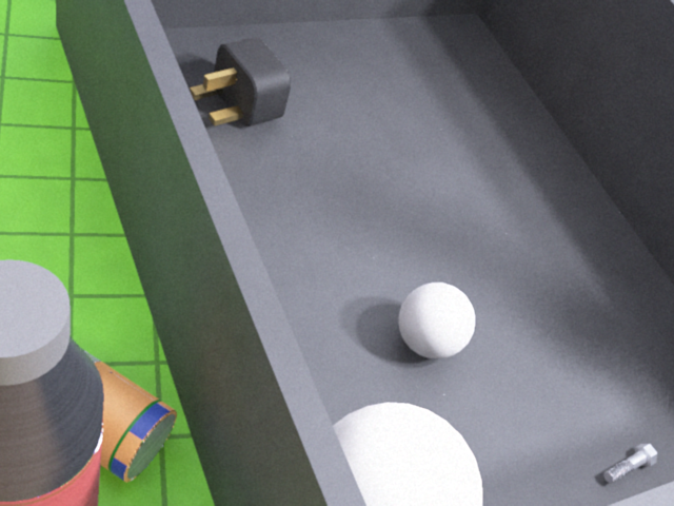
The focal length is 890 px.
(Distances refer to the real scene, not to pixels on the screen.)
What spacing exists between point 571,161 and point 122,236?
28.1 centimetres

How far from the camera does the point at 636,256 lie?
51.0 cm

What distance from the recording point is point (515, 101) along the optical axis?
0.58 metres

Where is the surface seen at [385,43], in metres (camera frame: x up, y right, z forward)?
(0.139, 0.033, 0.586)

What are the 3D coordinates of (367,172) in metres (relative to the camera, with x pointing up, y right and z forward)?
(0.046, 0.017, 0.503)

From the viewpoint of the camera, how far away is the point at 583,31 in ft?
1.76

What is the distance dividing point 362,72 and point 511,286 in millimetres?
177

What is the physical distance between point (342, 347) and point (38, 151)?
188 mm

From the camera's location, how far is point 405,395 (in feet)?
1.36

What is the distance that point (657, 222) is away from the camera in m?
0.51

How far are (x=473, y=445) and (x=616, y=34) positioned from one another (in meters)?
0.26

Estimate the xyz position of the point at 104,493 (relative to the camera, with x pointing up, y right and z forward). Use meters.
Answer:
(-0.096, -0.092, 0.356)

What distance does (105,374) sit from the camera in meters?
0.35

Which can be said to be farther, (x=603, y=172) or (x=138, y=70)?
(x=603, y=172)

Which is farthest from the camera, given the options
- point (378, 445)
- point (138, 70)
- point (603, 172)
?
point (603, 172)

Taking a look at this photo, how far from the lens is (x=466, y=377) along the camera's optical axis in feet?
1.40

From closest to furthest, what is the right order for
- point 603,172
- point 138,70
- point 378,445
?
point 378,445 → point 138,70 → point 603,172

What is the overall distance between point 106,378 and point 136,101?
0.11 m

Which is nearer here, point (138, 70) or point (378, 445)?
point (378, 445)

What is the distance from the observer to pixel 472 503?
1.006 feet

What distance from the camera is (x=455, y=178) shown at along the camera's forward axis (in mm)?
517

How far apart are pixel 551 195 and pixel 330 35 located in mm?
178

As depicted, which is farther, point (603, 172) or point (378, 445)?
point (603, 172)
